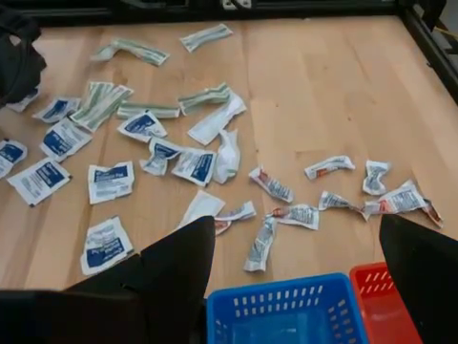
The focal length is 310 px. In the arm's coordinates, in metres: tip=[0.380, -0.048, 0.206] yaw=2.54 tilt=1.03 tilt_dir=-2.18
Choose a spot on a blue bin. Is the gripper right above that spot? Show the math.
Blue bin: pixel (300, 311)
Going straight down, the gripper lands at: (277, 339)
Gap right in the picture ≈ 0.021 m
Gap up in the picture ≈ 0.021 m
Picture right, in the arm's axes = (cos(yaw), sin(yaw)) = (cos(2.54), sin(2.54)) = (-0.824, 0.566)
Picture up, in the arm's axes = (-sin(yaw), cos(yaw)) = (-0.566, -0.824)
Move = gap right × picture right + gap up × picture up = 0.021 × (-0.824, 0.566) + 0.021 × (-0.566, -0.824) = (-0.029, -0.005) m
New position = tip + move = (0.380, -0.048) + (-0.029, -0.005) = (0.351, -0.053) m
Distance to move = √((-0.029)² + (-0.005)²) = 0.029 m
Lined up (within 0.02 m)? 0.029 ≥ 0.02, so no
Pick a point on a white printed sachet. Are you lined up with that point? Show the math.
White printed sachet: pixel (107, 249)
Going straight down, the gripper lands at: (277, 339)
Gap right in the picture ≈ -0.168 m
Gap up in the picture ≈ 0.077 m
Picture right, in the arm's axes = (cos(yaw), sin(yaw)) = (cos(2.54), sin(2.54)) = (-0.824, 0.566)
Picture up, in the arm's axes = (-sin(yaw), cos(yaw)) = (-0.566, -0.824)
Move = gap right × picture right + gap up × picture up = -0.168 × (-0.824, 0.566) + 0.077 × (-0.566, -0.824) = (0.095, -0.159) m
New position = tip + move = (0.380, -0.048) + (0.095, -0.159) = (0.475, -0.207) m
Distance to move = √(0.095² + (-0.159)²) = 0.185 m
Lined up (within 0.02 m)? 0.185 ≥ 0.02, so no
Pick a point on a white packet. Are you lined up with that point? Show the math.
White packet: pixel (8, 153)
Going straight down, the gripper lands at: (277, 339)
Gap right in the picture ≈ -0.322 m
Gap up in the picture ≈ 0.195 m
Picture right, in the arm's axes = (cos(yaw), sin(yaw)) = (cos(2.54), sin(2.54)) = (-0.824, 0.566)
Picture up, in the arm's axes = (-sin(yaw), cos(yaw)) = (-0.566, -0.824)
Move = gap right × picture right + gap up × picture up = -0.322 × (-0.824, 0.566) + 0.195 × (-0.566, -0.824) = (0.155, -0.343) m
New position = tip + move = (0.380, -0.048) + (0.155, -0.343) = (0.535, -0.391) m
Distance to move = √(0.155² + (-0.343)²) = 0.376 m
Lined up (within 0.02 m)? 0.376 ≥ 0.02, so no
